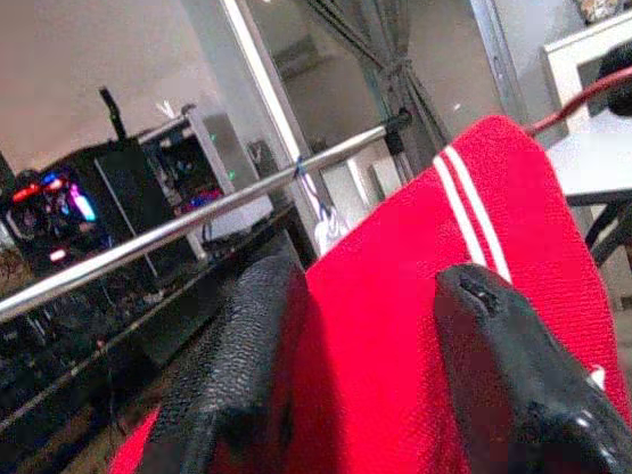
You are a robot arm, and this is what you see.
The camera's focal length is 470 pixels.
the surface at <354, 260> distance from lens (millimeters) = 110
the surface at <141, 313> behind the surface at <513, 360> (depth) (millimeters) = 1011
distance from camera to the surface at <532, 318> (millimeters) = 68
